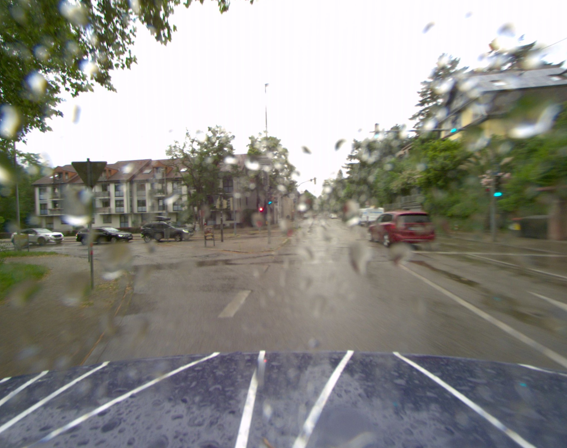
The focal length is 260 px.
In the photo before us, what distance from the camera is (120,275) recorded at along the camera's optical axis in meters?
8.47

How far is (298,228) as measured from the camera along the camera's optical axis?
30609 millimetres

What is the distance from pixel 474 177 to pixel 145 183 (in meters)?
44.2

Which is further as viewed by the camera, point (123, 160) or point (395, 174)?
point (123, 160)

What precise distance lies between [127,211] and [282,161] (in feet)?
89.6

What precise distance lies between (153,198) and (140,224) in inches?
192

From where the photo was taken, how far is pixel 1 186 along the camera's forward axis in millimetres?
43755

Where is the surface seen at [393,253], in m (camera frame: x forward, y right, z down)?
(10.90, 4.35, 1.18)

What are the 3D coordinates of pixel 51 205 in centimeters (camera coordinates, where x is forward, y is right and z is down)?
(4331, -4171, -324)

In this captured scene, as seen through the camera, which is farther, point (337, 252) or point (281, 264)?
point (337, 252)

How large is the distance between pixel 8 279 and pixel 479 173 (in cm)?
2909

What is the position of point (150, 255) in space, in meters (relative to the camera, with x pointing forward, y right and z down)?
(13.68, -7.35, 1.72)

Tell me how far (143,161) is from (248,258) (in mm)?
45971

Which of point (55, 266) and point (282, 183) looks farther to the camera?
point (282, 183)

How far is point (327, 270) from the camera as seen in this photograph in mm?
7992

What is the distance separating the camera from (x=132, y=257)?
1333 cm

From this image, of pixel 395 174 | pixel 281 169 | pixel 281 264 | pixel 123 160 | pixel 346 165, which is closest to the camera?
pixel 281 264

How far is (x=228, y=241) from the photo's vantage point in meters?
19.5

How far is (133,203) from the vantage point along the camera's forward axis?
42.8 metres

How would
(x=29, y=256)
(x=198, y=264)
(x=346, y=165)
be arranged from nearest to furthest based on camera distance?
(x=198, y=264)
(x=29, y=256)
(x=346, y=165)

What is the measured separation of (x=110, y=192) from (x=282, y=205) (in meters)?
36.2

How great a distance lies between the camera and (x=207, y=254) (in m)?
12.5

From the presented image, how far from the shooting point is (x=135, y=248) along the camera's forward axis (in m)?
17.2
